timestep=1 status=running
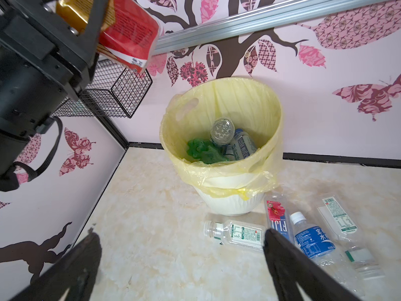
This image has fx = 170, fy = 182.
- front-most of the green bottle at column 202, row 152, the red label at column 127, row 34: The red label
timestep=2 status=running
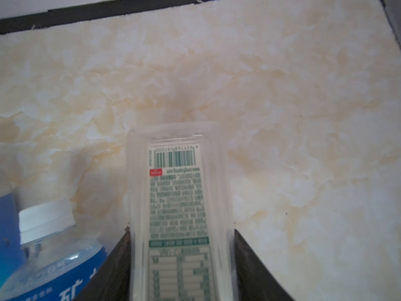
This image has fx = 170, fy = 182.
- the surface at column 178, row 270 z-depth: 0.07 meters
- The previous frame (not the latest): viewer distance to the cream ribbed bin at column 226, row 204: 0.46 meters
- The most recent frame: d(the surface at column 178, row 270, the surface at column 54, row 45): 0.23 meters
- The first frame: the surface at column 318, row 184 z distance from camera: 0.54 meters
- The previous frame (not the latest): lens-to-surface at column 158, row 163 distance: 0.73 meters
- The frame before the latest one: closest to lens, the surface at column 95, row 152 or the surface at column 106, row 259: The surface at column 106, row 259
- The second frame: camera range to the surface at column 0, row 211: 0.13 meters
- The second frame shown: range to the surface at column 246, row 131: 0.17 meters
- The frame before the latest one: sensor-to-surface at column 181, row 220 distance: 0.57 meters
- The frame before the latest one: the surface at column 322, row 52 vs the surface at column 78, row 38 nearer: The surface at column 78, row 38
